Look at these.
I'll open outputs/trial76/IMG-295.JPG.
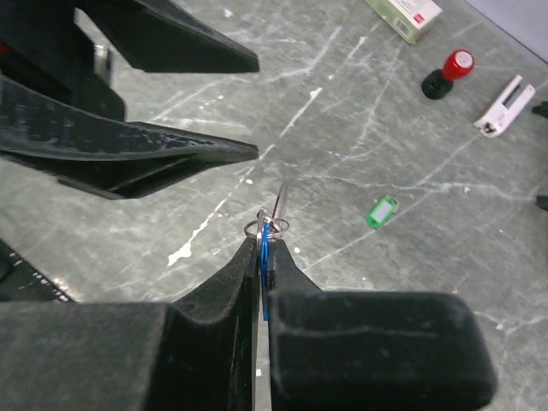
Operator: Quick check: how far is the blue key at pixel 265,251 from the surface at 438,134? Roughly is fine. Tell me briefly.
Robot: About 46 cm apart.
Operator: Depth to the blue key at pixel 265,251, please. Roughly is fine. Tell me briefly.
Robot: That's 12 cm.
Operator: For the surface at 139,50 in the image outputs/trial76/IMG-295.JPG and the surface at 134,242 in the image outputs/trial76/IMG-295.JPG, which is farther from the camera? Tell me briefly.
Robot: Looks like the surface at 134,242 in the image outputs/trial76/IMG-295.JPG.
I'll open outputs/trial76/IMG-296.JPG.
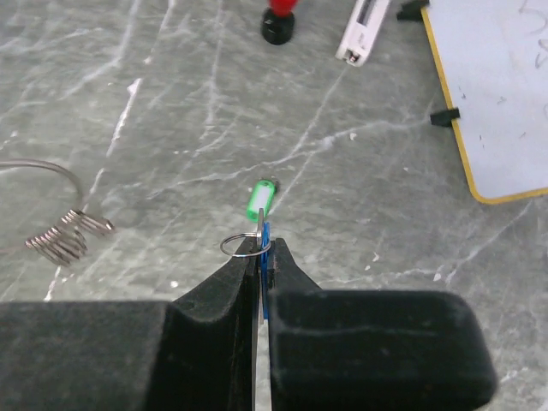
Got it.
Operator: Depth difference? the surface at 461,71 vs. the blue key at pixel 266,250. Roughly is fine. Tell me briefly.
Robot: Depth difference is 27 cm.
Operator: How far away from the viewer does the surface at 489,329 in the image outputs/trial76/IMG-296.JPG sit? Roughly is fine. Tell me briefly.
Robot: Close to 39 cm.
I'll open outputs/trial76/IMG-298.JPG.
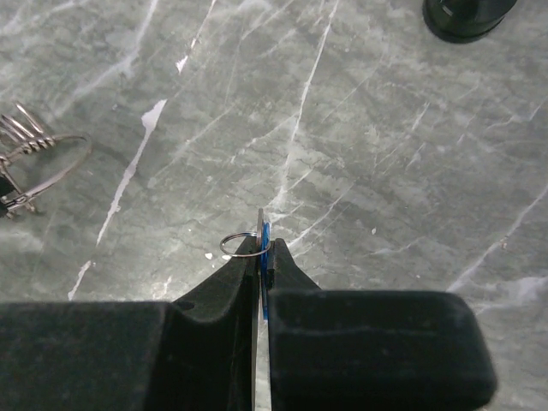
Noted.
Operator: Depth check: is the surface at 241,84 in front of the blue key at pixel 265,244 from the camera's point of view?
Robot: No.
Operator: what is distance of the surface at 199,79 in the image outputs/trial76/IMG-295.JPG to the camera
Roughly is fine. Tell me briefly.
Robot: 48 cm, roughly.
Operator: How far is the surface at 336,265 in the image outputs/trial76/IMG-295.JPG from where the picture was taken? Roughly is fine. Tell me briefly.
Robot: Depth: 45 cm.
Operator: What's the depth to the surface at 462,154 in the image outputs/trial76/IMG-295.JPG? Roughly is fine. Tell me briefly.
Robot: That's 50 cm.
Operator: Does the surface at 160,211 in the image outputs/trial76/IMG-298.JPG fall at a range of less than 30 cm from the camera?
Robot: Yes.
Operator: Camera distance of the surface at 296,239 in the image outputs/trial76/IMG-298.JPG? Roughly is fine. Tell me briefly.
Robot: It's about 19 cm away.
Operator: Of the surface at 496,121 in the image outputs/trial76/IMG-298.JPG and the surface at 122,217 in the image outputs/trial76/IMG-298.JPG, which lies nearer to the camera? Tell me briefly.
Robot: the surface at 496,121 in the image outputs/trial76/IMG-298.JPG
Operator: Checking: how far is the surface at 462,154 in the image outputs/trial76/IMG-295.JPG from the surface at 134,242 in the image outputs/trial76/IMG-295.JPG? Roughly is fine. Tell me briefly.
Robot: Looks like 48 cm.
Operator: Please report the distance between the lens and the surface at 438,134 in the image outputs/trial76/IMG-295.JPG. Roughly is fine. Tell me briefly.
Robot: It's about 50 cm away.
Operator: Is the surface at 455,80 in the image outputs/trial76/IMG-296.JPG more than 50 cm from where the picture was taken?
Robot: No.
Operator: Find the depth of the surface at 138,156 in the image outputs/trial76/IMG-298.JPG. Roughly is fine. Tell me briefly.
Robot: It's roughly 21 cm from the lens.
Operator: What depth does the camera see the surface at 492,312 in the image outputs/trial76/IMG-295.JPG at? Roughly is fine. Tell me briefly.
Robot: 46 cm, roughly.
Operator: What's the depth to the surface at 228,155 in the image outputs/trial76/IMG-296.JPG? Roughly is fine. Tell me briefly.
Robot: Around 39 cm.
